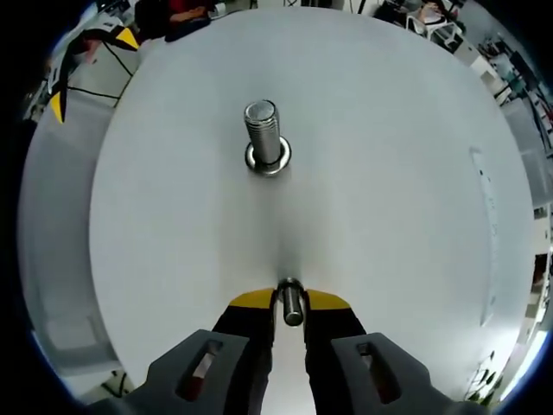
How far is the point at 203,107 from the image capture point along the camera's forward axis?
167 millimetres

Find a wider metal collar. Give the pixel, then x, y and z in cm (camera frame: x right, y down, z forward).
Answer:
(268, 159), at (-1.0, -3.7, 12.6)

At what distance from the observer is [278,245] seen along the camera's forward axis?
0.467 feet

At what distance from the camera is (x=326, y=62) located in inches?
7.02

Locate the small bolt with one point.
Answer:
[293, 308]

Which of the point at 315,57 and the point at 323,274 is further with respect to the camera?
the point at 315,57

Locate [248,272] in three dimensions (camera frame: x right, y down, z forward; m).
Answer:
(-0.027, 0.049, 0.139)

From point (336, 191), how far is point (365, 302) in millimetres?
100

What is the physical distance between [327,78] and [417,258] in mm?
221

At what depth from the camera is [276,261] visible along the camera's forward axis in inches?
5.53

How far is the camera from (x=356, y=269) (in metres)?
0.138

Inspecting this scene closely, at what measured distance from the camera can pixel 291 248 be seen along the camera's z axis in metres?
0.142

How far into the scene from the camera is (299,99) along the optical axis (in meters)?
0.166

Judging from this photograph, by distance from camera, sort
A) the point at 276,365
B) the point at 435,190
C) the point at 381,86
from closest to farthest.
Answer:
the point at 276,365, the point at 435,190, the point at 381,86

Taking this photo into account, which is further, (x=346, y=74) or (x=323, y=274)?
(x=346, y=74)

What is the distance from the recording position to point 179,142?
160mm

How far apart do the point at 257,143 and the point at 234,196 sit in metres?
0.056

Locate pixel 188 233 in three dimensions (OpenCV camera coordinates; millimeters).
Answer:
(-82, 18, 145)

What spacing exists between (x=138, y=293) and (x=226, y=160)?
168 mm
